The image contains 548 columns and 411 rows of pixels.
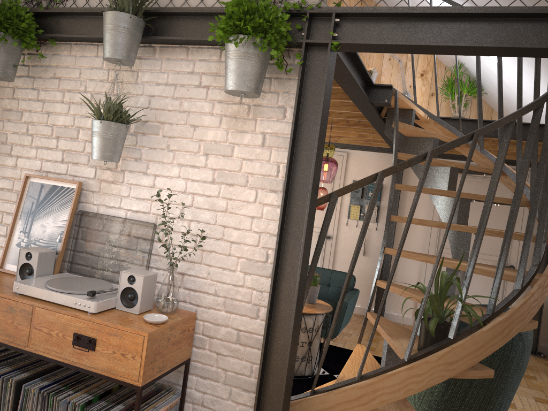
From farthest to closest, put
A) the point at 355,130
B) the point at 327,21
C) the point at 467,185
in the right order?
1. the point at 467,185
2. the point at 355,130
3. the point at 327,21

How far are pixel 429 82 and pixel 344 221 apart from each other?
2305 mm

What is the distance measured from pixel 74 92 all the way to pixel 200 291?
1.40 metres

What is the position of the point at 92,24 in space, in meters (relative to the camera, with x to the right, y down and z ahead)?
(-1.04, -0.92, 2.73)

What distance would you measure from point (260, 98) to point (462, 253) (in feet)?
5.75

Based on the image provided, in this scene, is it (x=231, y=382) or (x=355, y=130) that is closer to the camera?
(x=231, y=382)

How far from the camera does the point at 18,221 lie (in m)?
2.78

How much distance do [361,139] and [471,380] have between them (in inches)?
134

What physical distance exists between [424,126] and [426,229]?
263 cm

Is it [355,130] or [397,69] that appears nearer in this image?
[355,130]

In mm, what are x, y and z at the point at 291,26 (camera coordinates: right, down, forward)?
(80, -710, 2119)

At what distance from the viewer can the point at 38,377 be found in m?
2.40

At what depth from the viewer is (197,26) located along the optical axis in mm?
2493

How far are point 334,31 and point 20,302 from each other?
1968mm

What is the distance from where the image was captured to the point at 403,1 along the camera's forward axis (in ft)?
18.9

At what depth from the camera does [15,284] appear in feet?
7.65

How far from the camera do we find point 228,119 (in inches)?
96.6

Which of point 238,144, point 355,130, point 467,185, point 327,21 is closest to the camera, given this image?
point 327,21

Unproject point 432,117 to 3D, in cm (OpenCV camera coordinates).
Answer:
(142, -61, 426)

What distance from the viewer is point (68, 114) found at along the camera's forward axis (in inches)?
110

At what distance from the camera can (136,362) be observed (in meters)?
2.04

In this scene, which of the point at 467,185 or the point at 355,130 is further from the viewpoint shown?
the point at 467,185

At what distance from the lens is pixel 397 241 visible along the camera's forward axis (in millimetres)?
6722
